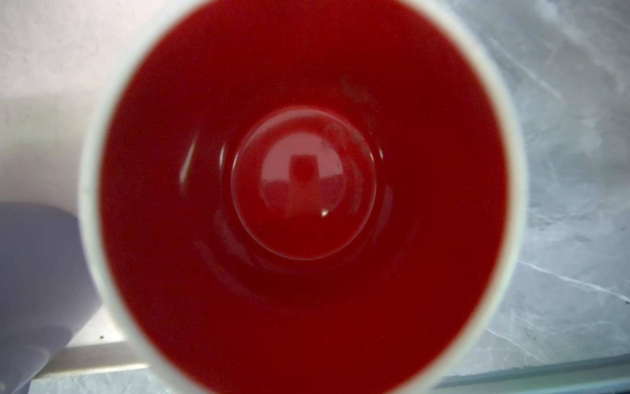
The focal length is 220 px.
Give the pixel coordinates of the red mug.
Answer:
[306, 188]

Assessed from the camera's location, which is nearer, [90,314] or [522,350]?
[90,314]

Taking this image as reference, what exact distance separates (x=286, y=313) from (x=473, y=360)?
0.488 ft

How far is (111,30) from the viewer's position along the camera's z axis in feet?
0.375

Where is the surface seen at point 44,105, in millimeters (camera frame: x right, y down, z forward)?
(-141, -42, 118)

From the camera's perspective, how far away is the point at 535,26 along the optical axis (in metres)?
0.122

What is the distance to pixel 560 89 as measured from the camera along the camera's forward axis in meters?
0.126

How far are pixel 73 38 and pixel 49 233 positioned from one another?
9.4 cm

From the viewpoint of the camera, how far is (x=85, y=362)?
0.127 m

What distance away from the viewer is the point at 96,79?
0.117 metres

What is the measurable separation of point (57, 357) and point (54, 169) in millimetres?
103

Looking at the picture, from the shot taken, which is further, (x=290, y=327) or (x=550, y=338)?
(x=550, y=338)

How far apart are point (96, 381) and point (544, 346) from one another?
29.1cm

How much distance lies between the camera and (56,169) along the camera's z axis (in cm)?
12.2

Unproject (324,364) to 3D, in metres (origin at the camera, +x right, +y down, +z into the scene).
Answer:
(0.004, 0.041, 0.056)

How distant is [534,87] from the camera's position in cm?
12.5

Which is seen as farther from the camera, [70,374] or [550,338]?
[550,338]

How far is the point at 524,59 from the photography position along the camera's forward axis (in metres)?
0.123
